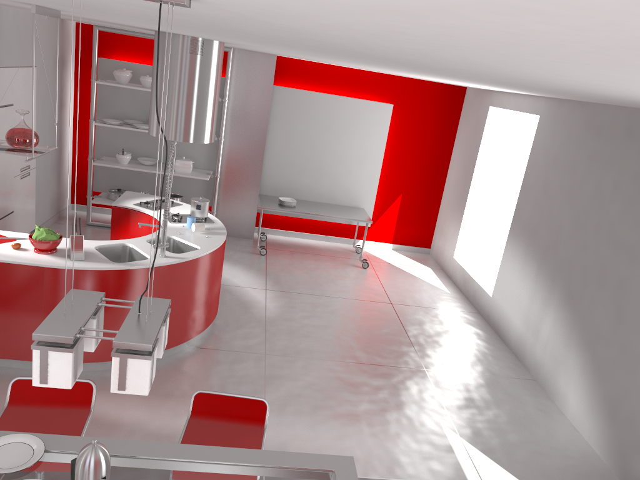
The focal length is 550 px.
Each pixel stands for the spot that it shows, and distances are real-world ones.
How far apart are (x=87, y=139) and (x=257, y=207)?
8.97 ft

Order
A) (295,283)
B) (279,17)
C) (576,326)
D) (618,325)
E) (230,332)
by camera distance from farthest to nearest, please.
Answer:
(295,283), (230,332), (576,326), (618,325), (279,17)

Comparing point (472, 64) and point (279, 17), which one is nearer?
point (279, 17)

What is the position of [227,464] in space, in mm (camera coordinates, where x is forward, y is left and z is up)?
(2128, 354, -860)

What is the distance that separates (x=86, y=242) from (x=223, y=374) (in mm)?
1545

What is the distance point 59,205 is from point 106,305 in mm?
6683

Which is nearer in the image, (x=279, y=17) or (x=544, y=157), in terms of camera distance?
(x=279, y=17)

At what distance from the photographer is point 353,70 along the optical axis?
789cm

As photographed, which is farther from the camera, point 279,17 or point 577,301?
point 577,301

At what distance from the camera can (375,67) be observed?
205 inches

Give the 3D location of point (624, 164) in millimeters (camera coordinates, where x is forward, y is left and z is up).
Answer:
(4431, -2431, 602)

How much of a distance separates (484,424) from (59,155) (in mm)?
6205

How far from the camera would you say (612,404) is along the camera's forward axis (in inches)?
166

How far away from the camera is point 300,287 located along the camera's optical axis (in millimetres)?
6648

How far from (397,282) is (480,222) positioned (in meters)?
1.48

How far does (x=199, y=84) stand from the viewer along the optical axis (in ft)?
16.8

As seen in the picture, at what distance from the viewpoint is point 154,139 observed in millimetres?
7640

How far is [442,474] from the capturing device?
12.5 ft

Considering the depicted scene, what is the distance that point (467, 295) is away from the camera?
7.17 metres

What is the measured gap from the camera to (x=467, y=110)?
7954 mm

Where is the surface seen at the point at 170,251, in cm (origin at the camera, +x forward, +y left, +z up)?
(501, 135, -10)

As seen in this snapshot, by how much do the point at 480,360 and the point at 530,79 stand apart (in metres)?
3.54

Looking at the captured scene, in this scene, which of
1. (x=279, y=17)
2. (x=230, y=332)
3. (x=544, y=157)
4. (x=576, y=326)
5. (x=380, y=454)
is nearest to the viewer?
(x=279, y=17)
